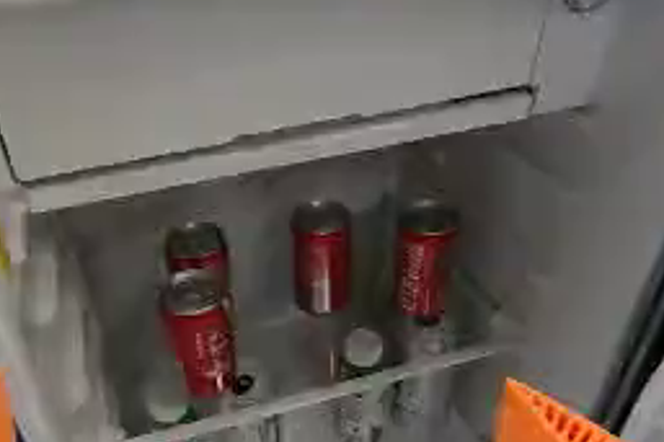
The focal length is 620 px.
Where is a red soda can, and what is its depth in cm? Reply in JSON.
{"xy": [195, 298], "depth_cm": 49.6}
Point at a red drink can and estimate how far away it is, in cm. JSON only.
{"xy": [195, 246], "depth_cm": 54.7}
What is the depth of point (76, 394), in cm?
45.1
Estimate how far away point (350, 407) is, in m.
0.66
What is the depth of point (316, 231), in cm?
55.8
